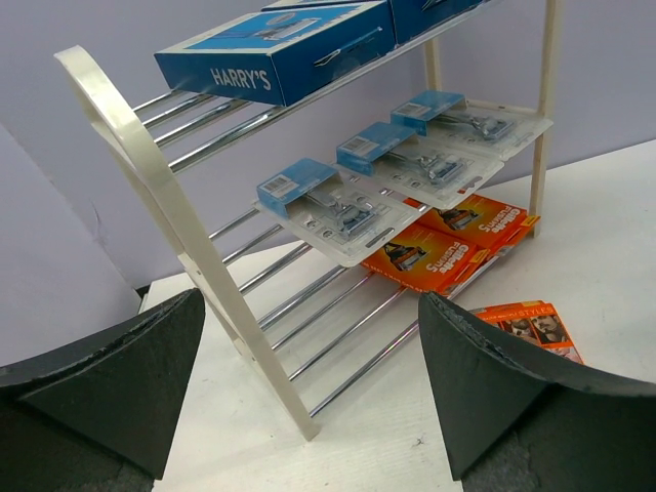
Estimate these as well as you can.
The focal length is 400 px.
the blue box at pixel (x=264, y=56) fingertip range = 17.2 cm
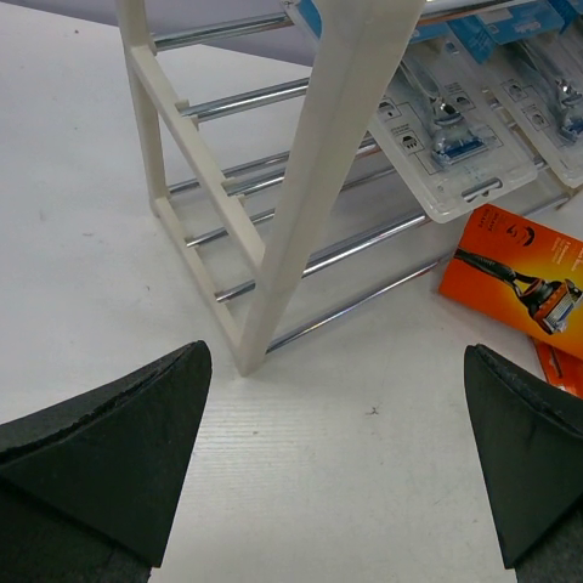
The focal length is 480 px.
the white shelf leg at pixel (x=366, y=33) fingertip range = 8.8 cm
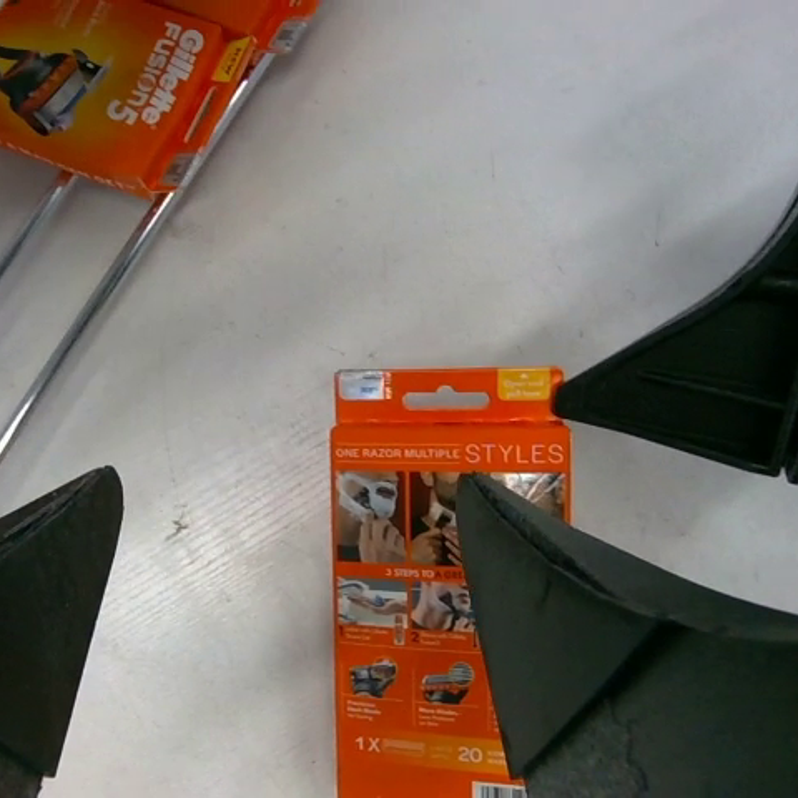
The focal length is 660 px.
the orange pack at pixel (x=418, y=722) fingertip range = 16.3 cm
